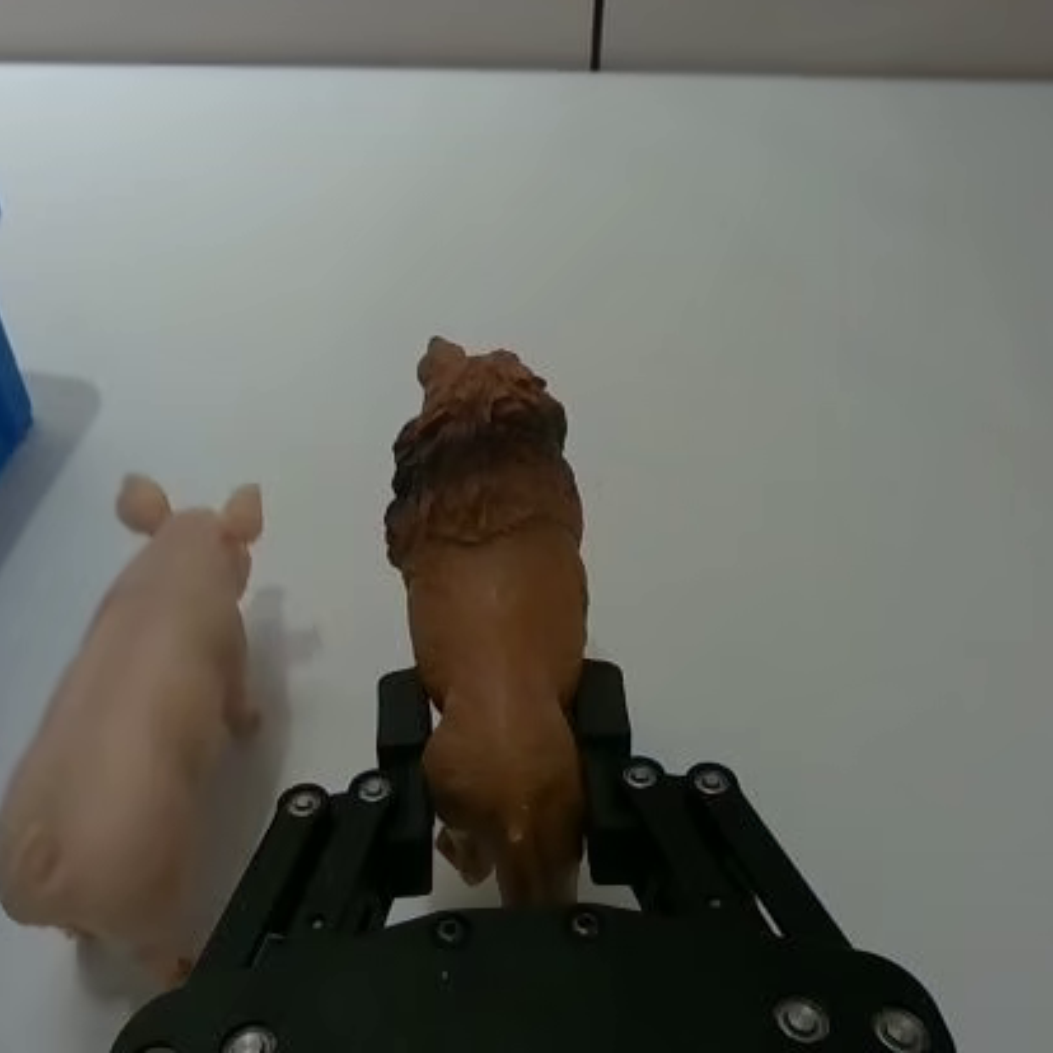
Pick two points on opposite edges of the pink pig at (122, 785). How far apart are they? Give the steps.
Real span ≈ 8.2 cm
Opposite edges: (82, 936), (198, 509)
Apparent span = √((198 − 82)² + (936 − 509)²) = 442 px
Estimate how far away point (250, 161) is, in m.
0.407
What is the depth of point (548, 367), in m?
0.307
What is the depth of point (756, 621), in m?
0.234
